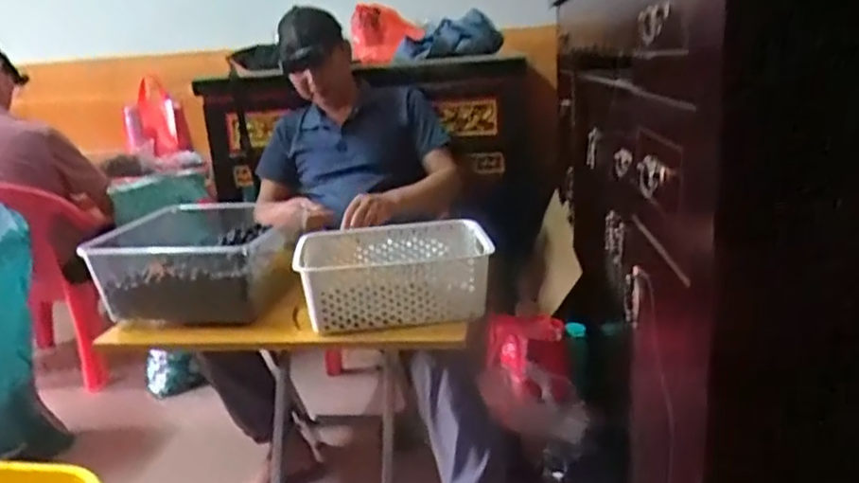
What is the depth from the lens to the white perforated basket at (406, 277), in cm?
107.4
